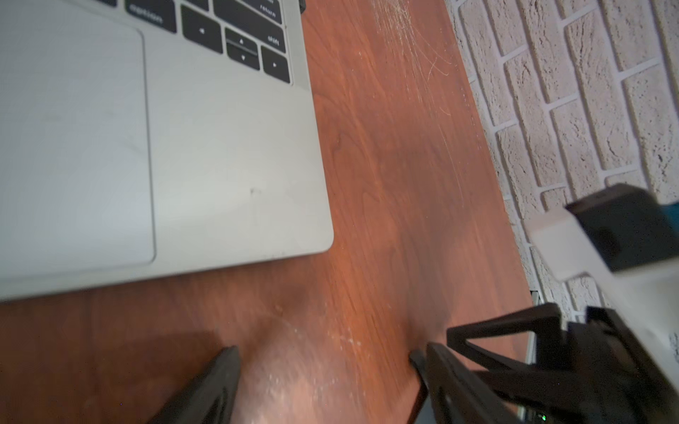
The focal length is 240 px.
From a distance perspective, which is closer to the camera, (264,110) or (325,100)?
(264,110)

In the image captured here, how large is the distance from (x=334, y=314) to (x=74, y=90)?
0.137 metres

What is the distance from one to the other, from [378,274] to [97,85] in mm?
166

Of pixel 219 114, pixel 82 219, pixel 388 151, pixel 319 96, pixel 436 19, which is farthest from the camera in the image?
pixel 436 19

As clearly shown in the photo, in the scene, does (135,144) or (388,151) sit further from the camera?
(388,151)

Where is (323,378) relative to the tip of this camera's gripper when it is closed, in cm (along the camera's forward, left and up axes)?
(3.1, 0.6, -3.0)

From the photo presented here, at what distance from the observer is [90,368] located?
72 mm

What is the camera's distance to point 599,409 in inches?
4.50

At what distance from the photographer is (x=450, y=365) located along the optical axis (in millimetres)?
78

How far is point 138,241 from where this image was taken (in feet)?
0.251

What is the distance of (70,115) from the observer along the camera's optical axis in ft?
0.233

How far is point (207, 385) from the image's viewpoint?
2.71 inches

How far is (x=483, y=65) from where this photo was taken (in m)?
0.494

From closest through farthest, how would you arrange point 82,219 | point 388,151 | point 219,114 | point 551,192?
point 82,219 < point 219,114 < point 388,151 < point 551,192

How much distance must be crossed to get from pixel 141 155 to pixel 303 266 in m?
0.083

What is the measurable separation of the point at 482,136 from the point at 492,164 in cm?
5.8

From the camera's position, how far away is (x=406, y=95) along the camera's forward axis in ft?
0.872

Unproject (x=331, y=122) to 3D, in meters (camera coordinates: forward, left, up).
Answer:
(0.170, 0.002, 0.063)

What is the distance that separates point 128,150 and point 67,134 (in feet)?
0.045

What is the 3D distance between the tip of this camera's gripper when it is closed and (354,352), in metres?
0.057

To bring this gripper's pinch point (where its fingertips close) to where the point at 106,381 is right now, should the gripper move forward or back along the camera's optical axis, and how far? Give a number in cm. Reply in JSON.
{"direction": "back", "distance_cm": 2.2}

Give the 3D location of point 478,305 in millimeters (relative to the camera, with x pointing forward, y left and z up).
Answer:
(289, -175, -102)

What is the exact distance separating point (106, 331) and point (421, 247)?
213mm

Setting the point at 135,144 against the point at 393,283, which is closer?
the point at 135,144

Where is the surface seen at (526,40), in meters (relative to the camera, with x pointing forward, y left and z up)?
(0.444, -0.358, 0.309)

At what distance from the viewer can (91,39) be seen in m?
0.078

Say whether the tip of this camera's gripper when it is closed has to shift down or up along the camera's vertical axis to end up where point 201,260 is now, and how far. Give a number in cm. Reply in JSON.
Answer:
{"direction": "up", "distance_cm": 3.5}
